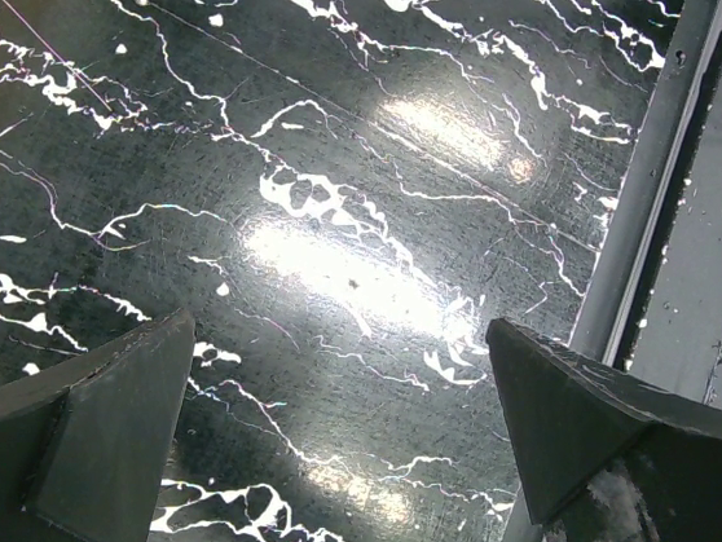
depth of point (500,285):
11.5 inches
depth of point (289,140):
10.2 inches
depth of point (357,304):
10.5 inches
depth of point (130,344):
4.3 inches
depth of point (45,405):
3.0 inches
depth of point (383,509):
10.5 inches
distance from camera to point (303,98):
10.3 inches
point (383,509) → point (357,304) length:
4.3 inches
